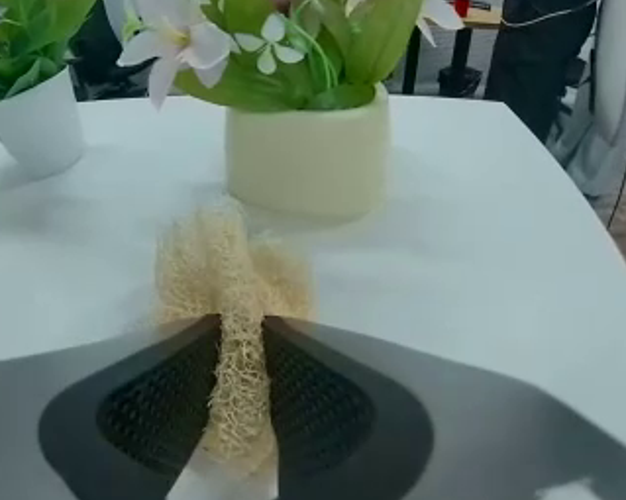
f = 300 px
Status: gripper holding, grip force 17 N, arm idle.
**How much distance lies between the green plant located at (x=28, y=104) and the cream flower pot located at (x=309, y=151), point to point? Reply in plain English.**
A straight line from the green plant located at (x=28, y=104) to the cream flower pot located at (x=309, y=151) would be 249mm long.

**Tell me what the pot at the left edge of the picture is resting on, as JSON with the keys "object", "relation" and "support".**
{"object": "white pot", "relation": "on", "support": "white table"}

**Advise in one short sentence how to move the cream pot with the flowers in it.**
Grip the pot by its sides and keep it upright, without squeezing the flowers or leaves.

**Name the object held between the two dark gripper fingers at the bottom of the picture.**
A straw-coloured loofah scrubber

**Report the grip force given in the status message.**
17 N

